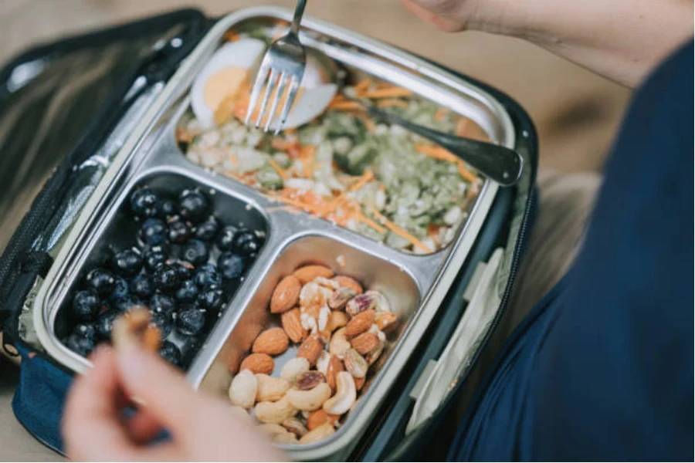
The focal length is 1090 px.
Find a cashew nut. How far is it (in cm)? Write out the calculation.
Position in the image: (309, 397)
Edge pixels: (289, 400), (330, 393)
Size in pixels = √((330 − 289)² + (400 − 393)²) = 42 px
Actual size ≈ 1.9 cm
Depth = focal length × actual size ÷ size in pixels = 1090 × 1.9 ÷ 42 = 49.3 cm
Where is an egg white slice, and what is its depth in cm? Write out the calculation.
Position in the image: (218, 64)
Edge pixels: (193, 113), (249, 38)
Size in pixels = √((249 − 193)² + (113 − 38)²) = 94 px
Actual size ≈ 4.7 cm
Depth = focal length × actual size ÷ size in pixels = 1090 × 4.7 ÷ 94 = 54.5 cm
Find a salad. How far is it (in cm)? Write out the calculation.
Position in the image: (350, 165)
Edge pixels: (178, 130), (477, 188)
Size in pixels = √((477 − 178)² + (188 − 130)²) = 305 px
Actual size ≈ 15.5 cm
Depth = focal length × actual size ÷ size in pixels = 1090 × 15.5 ÷ 305 = 55.4 cm
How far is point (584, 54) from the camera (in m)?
0.512
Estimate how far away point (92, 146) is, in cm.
52.2
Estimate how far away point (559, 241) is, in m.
0.561
